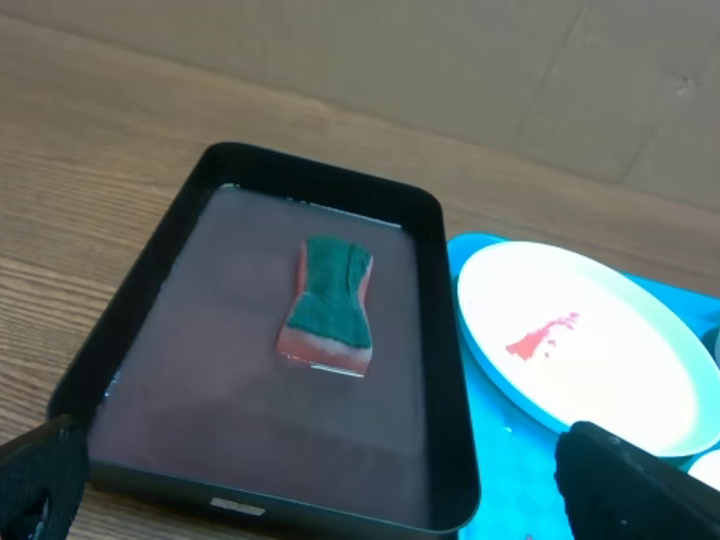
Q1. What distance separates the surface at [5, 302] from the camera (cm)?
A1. The camera is 26.2 cm from the surface at [5, 302].

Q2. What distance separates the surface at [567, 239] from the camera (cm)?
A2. The camera is 48.7 cm from the surface at [567, 239].

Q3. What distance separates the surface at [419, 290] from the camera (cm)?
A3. The camera is 35.9 cm from the surface at [419, 290].

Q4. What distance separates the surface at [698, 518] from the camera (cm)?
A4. The camera is 6.4 cm from the surface at [698, 518].

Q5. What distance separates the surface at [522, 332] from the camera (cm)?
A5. The camera is 35.5 cm from the surface at [522, 332].

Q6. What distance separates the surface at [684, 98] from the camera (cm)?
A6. The camera is 55.9 cm from the surface at [684, 98].

